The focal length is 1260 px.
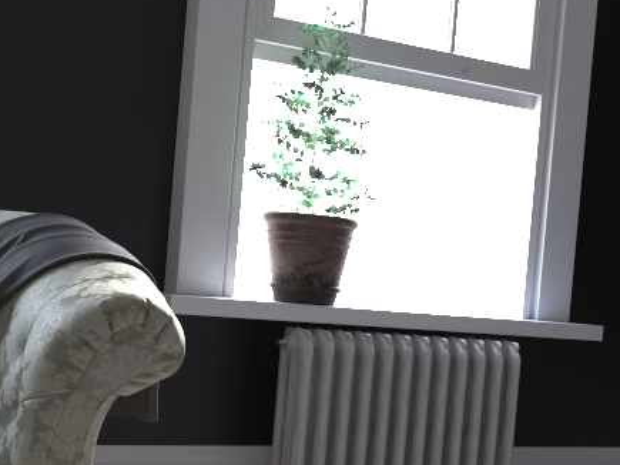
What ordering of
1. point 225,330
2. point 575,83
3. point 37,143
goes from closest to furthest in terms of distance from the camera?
1. point 37,143
2. point 225,330
3. point 575,83

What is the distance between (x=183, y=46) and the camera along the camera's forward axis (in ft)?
16.2

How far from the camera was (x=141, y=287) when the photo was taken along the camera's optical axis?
328 cm

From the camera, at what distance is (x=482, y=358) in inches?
200

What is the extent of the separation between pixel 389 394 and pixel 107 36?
1694 mm

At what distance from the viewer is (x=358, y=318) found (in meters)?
4.93

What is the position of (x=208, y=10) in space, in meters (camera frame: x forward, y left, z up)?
(4.83, 0.36, 0.81)

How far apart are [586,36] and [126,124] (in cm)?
210

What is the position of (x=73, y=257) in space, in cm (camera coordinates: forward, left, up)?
(341, 61, -7)

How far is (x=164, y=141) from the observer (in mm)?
4904

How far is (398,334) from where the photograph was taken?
5.03 meters

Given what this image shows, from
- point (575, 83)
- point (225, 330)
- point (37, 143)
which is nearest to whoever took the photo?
point (37, 143)

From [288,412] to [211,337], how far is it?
438 millimetres

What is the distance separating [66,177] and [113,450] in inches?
40.2

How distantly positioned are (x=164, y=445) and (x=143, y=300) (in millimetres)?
1925

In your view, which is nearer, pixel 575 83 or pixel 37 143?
pixel 37 143

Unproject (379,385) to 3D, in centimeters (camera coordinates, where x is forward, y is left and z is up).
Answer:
(491, -27, -60)

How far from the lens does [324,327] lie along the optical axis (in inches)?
205

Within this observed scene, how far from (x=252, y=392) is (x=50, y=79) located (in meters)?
1.41

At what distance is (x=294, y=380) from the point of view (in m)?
4.83

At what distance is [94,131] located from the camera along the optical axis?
4787 mm

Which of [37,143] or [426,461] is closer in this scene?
[37,143]
